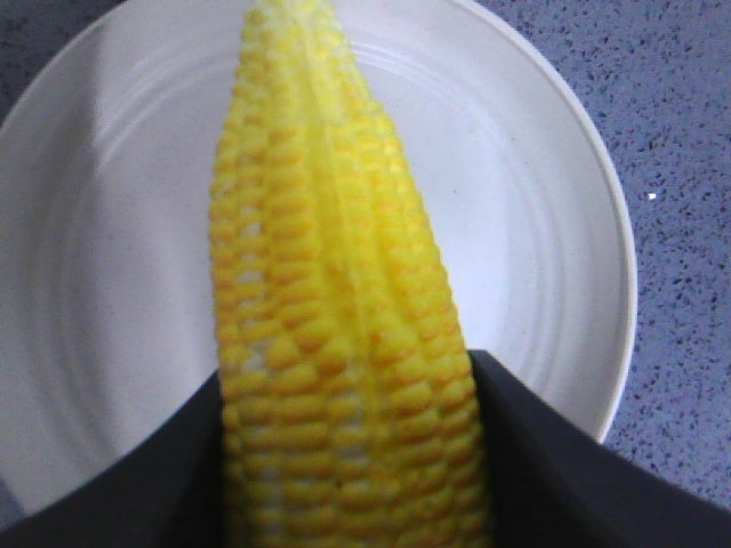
What's the z-distance of the spot at [360, 378] from the camera in inches? Round it. Return JSON. Answer: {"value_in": 3}
Which is nearer to us in this shot, the spot at [633, 481] or the spot at [292, 77]? Return JSON. Answer: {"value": "spot at [633, 481]"}
distance the spot at [170, 23] and the spot at [360, 378]
(Unit: inches) Round it. Return JSON. Answer: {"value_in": 5}
Give me the depth of the spot at [592, 384]. (Unit: inches) Round it. Return JSON. Answer: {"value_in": 7}
Depth estimate for the spot at [170, 23], please. (Unit: inches) Round it. Return JSON. Answer: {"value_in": 7}
Q: distance between the spot at [633, 481] and the spot at [487, 214] in inches? Round it. Return JSON. Answer: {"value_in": 5}
Guess how far the spot at [564, 134] is from the lens. (Unit: inches) Round it. Return JSON. Answer: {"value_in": 8}
